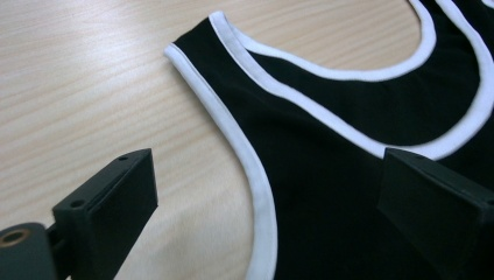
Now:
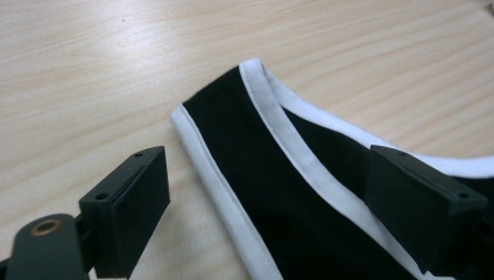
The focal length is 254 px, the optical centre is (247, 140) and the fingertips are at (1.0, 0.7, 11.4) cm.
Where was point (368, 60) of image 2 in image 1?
[303, 17]
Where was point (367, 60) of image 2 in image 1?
[302, 17]
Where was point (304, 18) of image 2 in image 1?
out of view
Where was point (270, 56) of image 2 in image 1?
[232, 18]
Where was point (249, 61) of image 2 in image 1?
[215, 13]
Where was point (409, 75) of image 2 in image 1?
[332, 26]
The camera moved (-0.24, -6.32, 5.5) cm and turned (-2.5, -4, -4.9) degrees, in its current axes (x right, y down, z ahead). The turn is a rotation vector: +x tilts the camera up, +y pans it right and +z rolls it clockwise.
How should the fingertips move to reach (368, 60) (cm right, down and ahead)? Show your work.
Same point in image 1: (303, 17)
Lens distortion: small
Corrected for the turn = (303, 17) rotated by (2.5, 4, 4.9) degrees = (335, 7)
Disparity in y = 7 - 60 = -53 px
Pixels from centre = 7 - 140 = -133 px
Depth = (focal length * move down - pixels from centre * move ahead) / disparity = (254 * (-6.32) - (-133) * 5.5) / (-53) = (-1605.28 - (-731.5)) / (-53) = -873.78 / (-53) = 16.5 cm
Right of the camera = (x - centre x) * depth / focal length = (368 - 247) * 16.5 / 254 = 7.9 cm
Down from the camera = (y - centre y) * depth / focal length = (60 - 140) * 16.5 / 254 = -5.2 cm
Offset = (right, down, depth) - fingertips = (7.9, -5.2, 16.5) - (1.0, 0.7, 11.4) = (6.9, -5.9, 5.1) cm
Would closing now pinch that exact spot? no
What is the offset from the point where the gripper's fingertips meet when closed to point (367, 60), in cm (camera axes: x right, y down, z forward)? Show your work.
Same point in image 1: (302, 17)
Lens distortion: small
Corrected for the turn = (302, 17) rotated by (2.5, 4, 4.9) degrees = (334, 7)
Disparity in y = 7 - 60 = -53 px
Pixels from centre = 7 - 140 = -133 px
Depth = (focal length * move down - pixels from centre * move ahead) / disparity = (254 * (-6.32) - (-133) * 5.5) / (-53) = (-1605.28 - (-731.5)) / (-53) = -873.78 / (-53) = 16.5 cm
Right of the camera = (x - centre x) * depth / focal length = (367 - 247) * 16.5 / 254 = 7.8 cm
Down from the camera = (y - centre y) * depth / focal length = (60 - 140) * 16.5 / 254 = -5.2 cm
Offset = (right, down, depth) - fingertips = (7.8, -5.2, 16.5) - (1.0, 0.7, 11.4) = (6.8, -5.9, 5.1) cm
Would closing now pinch that exact spot? no
